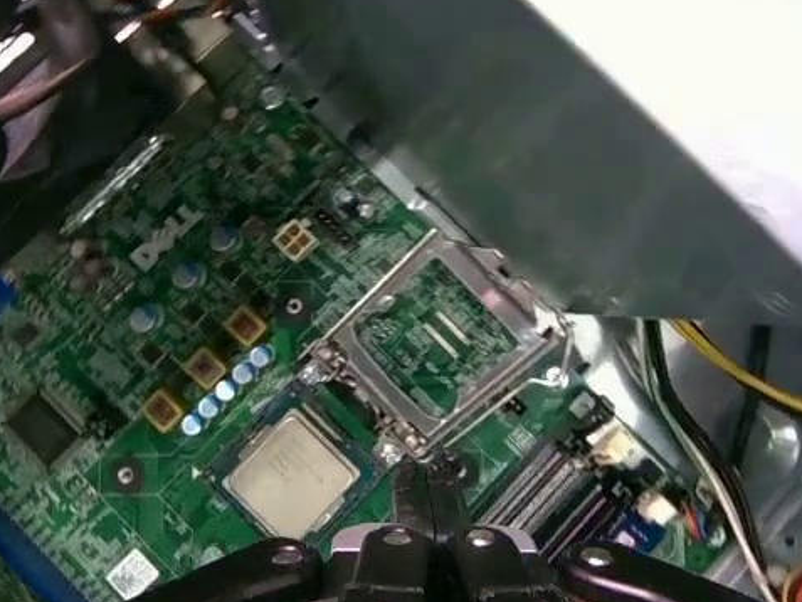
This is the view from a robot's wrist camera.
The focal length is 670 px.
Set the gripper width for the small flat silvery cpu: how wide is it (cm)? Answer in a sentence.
For the small flat silvery cpu, the width is 3.4cm.
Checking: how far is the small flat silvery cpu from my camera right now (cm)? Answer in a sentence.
The small flat silvery cpu lies at roughly 20.7cm from the camera.
